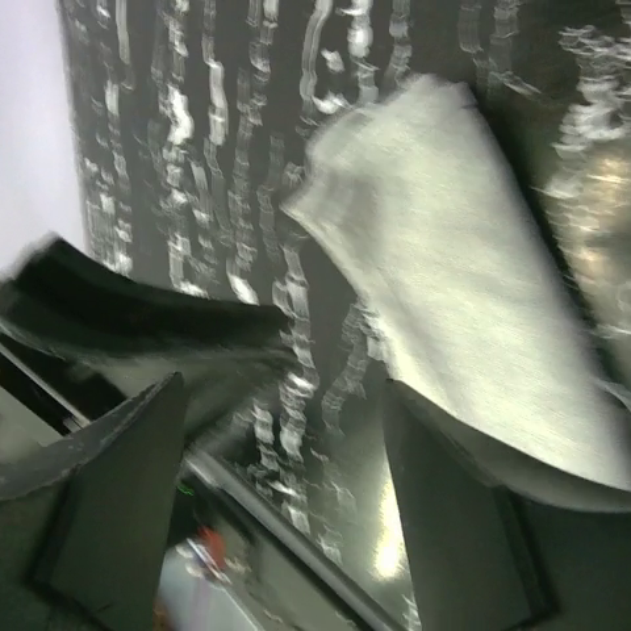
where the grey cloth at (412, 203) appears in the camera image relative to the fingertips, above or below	above
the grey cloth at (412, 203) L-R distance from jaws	right by 2.2 inches
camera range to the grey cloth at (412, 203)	8.5 inches
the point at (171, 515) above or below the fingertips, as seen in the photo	below
